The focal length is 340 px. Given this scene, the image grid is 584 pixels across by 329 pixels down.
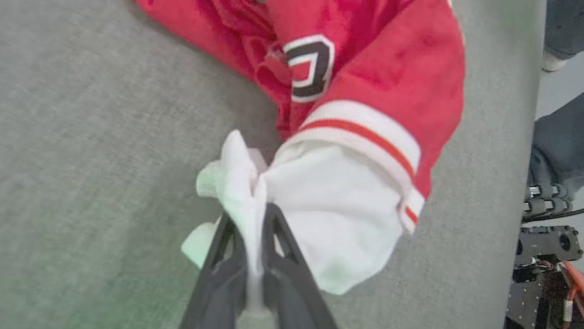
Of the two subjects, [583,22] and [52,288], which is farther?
[583,22]

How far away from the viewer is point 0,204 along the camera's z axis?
10.8 cm

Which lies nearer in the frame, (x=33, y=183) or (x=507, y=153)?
(x=33, y=183)

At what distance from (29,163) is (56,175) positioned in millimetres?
11

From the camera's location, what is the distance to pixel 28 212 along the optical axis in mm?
110

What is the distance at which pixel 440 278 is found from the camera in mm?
181

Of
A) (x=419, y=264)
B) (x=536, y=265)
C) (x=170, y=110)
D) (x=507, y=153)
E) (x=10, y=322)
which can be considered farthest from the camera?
(x=536, y=265)

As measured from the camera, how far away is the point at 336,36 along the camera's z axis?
0.460 ft

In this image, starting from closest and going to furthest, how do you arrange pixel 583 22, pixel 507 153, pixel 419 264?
pixel 419 264, pixel 507 153, pixel 583 22

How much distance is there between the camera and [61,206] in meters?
0.115

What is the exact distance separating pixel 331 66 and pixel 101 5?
103 mm

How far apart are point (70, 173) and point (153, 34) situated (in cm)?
7.0

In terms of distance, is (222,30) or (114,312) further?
(222,30)

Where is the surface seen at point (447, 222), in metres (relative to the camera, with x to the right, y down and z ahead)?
(0.083, 0.031, 0.192)

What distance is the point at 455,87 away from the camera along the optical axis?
13.7 centimetres

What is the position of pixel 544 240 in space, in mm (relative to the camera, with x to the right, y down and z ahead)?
(345, 104, 497)

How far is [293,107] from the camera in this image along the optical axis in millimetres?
144

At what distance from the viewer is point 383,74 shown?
0.125 meters

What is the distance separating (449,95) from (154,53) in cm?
12.1

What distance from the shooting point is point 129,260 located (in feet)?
0.391

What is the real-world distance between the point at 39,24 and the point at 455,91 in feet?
0.552

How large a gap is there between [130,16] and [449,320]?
210mm

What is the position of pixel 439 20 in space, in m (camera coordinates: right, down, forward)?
(0.056, -0.055, 0.136)
